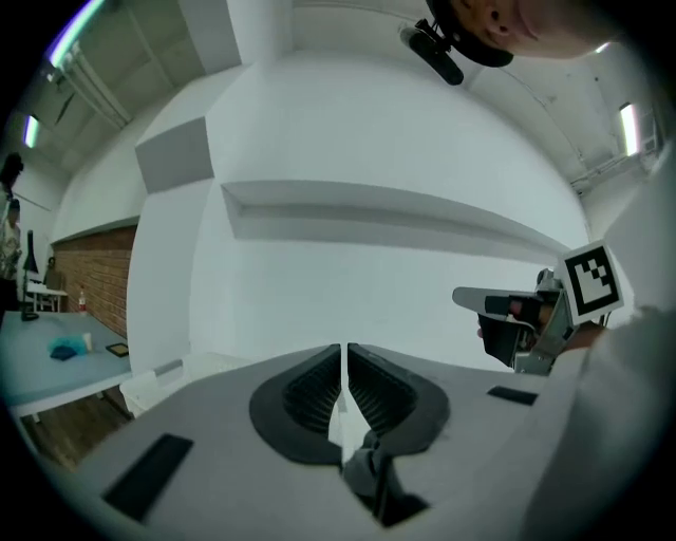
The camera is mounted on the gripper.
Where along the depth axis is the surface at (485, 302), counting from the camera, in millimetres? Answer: Approximately 143 millimetres.
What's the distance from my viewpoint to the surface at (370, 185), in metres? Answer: The camera is 0.460 metres from the surface at (370, 185).
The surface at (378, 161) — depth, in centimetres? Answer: Depth: 47.4 centimetres.
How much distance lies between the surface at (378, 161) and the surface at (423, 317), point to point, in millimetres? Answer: About 597 millimetres.
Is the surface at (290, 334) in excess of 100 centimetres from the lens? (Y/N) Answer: N
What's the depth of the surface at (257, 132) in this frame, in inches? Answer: Roughly 17.7 inches.
